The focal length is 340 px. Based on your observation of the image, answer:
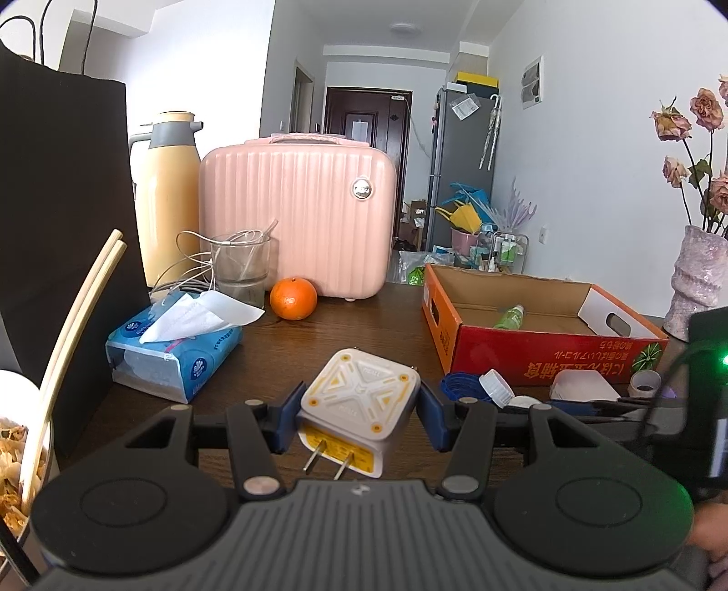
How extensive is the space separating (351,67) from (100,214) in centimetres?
481.9

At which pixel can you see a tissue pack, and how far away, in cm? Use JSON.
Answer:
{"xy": [175, 346], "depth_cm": 27.0}

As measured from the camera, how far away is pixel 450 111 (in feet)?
8.548

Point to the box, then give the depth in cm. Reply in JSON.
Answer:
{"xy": [537, 350], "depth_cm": 32.5}

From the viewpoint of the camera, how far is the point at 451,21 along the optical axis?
2504 millimetres

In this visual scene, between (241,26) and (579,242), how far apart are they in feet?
9.641

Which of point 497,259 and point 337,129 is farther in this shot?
point 337,129

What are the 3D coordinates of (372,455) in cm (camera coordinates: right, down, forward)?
(0.4, 5.5, 11.4)

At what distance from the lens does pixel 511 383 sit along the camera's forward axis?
345 millimetres

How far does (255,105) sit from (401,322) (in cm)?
258.7

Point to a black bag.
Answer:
[64, 191]

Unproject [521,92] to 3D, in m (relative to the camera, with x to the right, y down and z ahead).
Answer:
(1.194, -1.583, 1.986)

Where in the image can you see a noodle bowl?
[18, 455]

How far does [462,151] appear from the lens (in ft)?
9.011

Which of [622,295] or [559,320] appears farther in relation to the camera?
[622,295]

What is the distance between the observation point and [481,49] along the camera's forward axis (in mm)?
2771

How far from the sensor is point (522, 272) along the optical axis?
2033mm

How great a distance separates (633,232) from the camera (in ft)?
3.083

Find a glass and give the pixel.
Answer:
(241, 268)

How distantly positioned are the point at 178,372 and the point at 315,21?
4.123 meters

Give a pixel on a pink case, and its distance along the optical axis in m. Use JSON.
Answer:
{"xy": [298, 218], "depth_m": 0.476}

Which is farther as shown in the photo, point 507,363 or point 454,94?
point 454,94

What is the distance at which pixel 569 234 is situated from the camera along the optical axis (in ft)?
4.775
